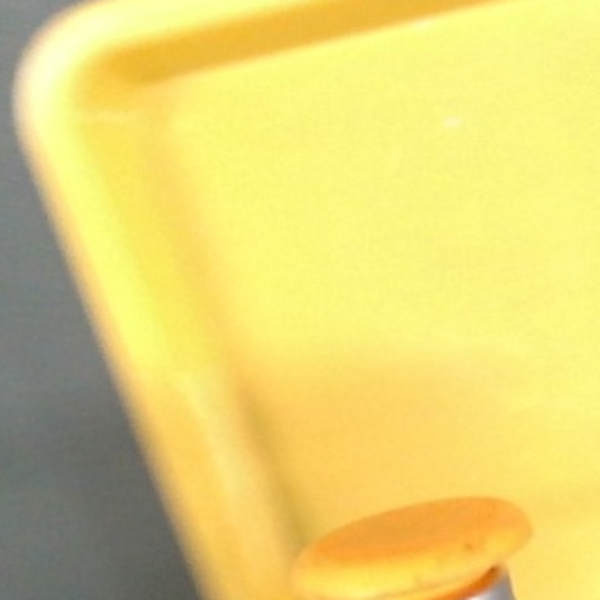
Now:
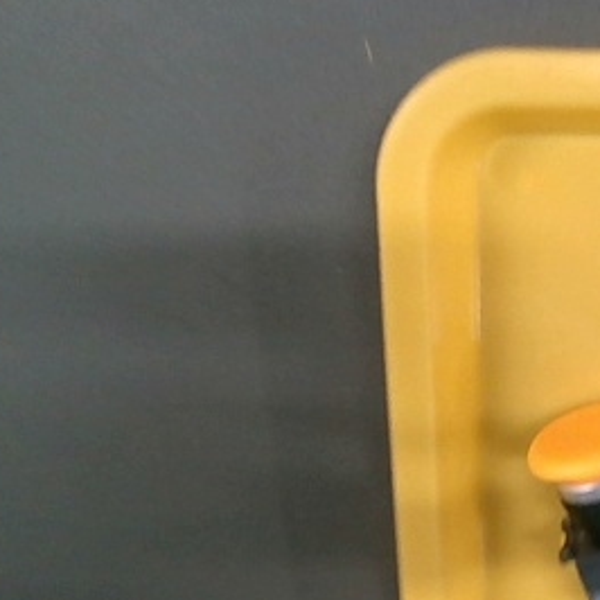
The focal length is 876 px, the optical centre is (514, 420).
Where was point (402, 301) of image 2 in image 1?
[85, 248]
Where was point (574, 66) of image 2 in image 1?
[159, 3]
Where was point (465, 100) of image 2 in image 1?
[77, 55]
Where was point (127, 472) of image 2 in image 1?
out of view
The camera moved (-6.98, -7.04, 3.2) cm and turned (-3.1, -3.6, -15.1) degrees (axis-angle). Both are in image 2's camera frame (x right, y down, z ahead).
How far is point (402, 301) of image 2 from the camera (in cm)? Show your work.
Match in image 1: (85, 248)
Lens distortion: small
Corrected for the turn = (85, 248) rotated by (3.1, 3.6, 15.1) degrees = (209, 106)
Shift in y = 106 - 301 = -195 px
Pixels from centre = 106 - 420 = -314 px
Depth = (focal length · move down - pixels from centre · move ahead) / shift = (876 · (-7.04) - (-314) · 3.2) / (-195) = (-6167.04 - (-1004.8)) / (-195) = -5162.24 / (-195) = 26.5 cm
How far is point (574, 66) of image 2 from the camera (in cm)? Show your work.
Match in image 1: (159, 3)
Lens distortion: small
Corrected for the turn = (159, 3) rotated by (3.1, 3.6, 15.1) degrees = (338, -120)
Shift in x = 338 - 574 = -236 px
Pixels from centre = 338 - 514 = -176 px
Depth = (focal length · move right - pixels from centre · move ahead) / shift = (876 · (-6.98) - (-176) · 3.2) / (-236) = (-6114.48 - (-563.2)) / (-236) = -5551.28 / (-236) = 23.5 cm
